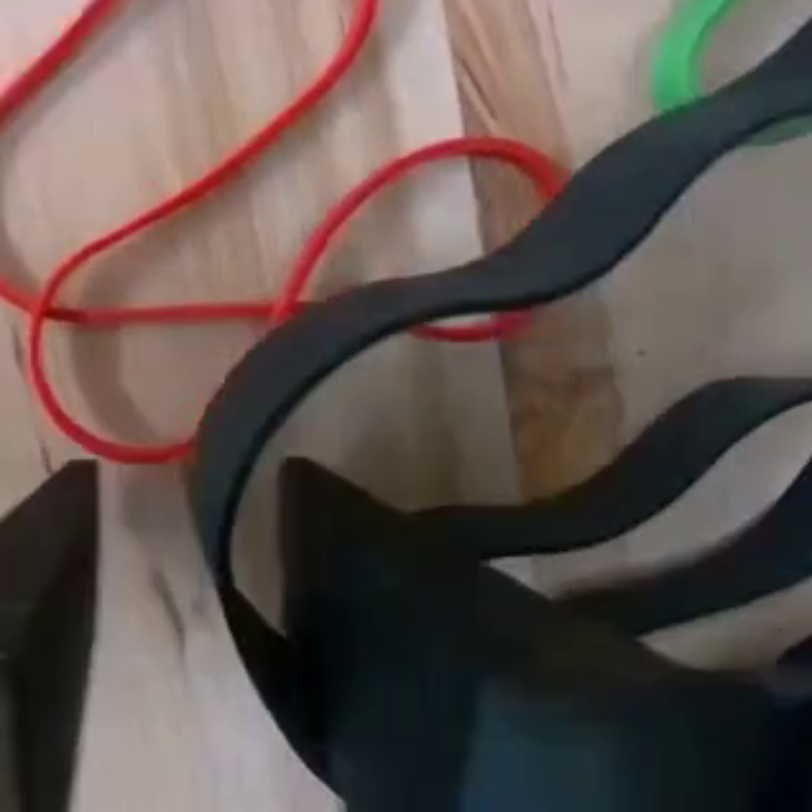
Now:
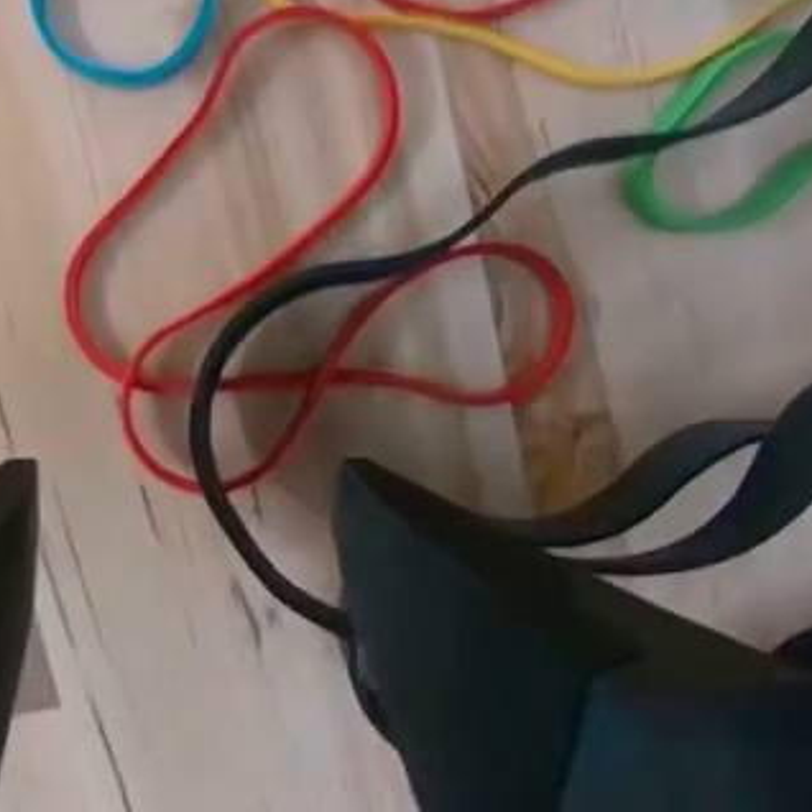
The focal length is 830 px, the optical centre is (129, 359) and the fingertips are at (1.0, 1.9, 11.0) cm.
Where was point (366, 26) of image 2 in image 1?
out of view
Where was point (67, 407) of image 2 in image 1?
out of view
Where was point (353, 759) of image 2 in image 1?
[287, 783]
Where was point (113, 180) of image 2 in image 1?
[18, 43]
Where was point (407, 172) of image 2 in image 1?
[385, 57]
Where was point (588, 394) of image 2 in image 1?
[591, 344]
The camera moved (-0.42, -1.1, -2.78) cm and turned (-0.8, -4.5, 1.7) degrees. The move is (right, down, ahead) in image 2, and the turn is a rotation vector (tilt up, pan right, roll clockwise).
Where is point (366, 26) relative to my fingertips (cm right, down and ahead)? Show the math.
Same point in image 1: out of view, so can't triangulate
Depth ≈ 12.4 cm
Right of the camera = (x − centre x) × depth ÷ focal length = (366 − 129) × 12.4 ÷ 830 = 3.5 cm
Down from the camera = (y − centre y) × depth ÷ focal length = (26 − 359) × 12.4 ÷ 830 = -5.0 cm
Offset = (right, down, depth) − fingertips = (3.5, -5.0, 12.4) − (1.0, 1.9, 11.0) = (2.5, -6.9, 1.4) cm
Between the fingers? no
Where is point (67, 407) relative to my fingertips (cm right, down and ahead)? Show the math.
Same point in image 1: out of view, so can't triangulate
Depth ≈ 13.2 cm
Right of the camera = (x − centre x) × depth ÷ focal length = (67 − 129) × 13.2 ÷ 830 = -1.0 cm
Down from the camera = (y − centre y) × depth ÷ focal length = (407 − 359) × 13.2 ÷ 830 = 0.8 cm
Offset = (right, down, depth) − fingertips = (-1.0, 0.8, 13.2) − (1.0, 1.9, 11.0) = (-2.0, -1.1, 2.2) cm
Between the fingers? no
